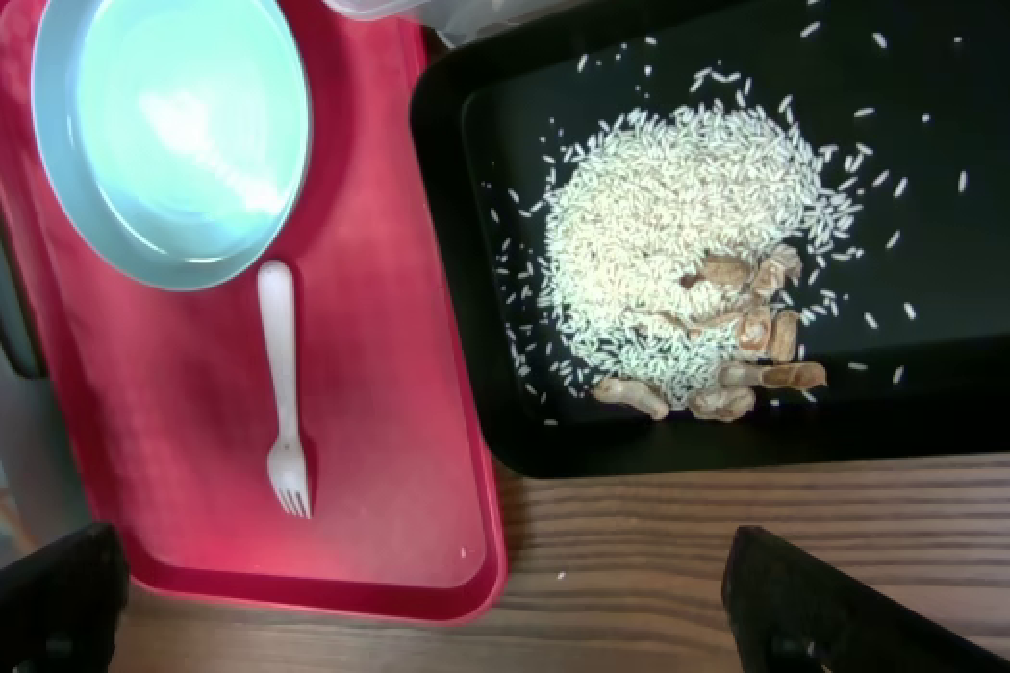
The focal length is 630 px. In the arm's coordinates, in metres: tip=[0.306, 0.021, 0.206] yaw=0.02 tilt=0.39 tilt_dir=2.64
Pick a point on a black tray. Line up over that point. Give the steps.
Black tray: at (962, 268)
Spot straight below the gripper: (581, 299)
Gap right in the image ≈ 0.141 m
Gap up in the image ≈ 0.023 m
Image right, in the arm's axes = (cos(yaw), sin(yaw)) = (cos(0.02), sin(0.02)) = (1.000, 0.020)
Image up, in the arm's axes = (-sin(yaw), cos(yaw)) = (-0.020, 1.000)
Move = gap right * image right + gap up * image up = 0.141 * (1.000, 0.020) + 0.023 * (-0.020, 1.000) = (0.141, 0.026) m
Goal = tip + move = (0.306, 0.021) + (0.141, 0.026) = (0.447, 0.047) m
Distance to move = sqrt(0.141^2 + 0.026^2) = 0.143 m
Lined up to begin with (within 0.02 m)? 0.143 >= 0.02, so no
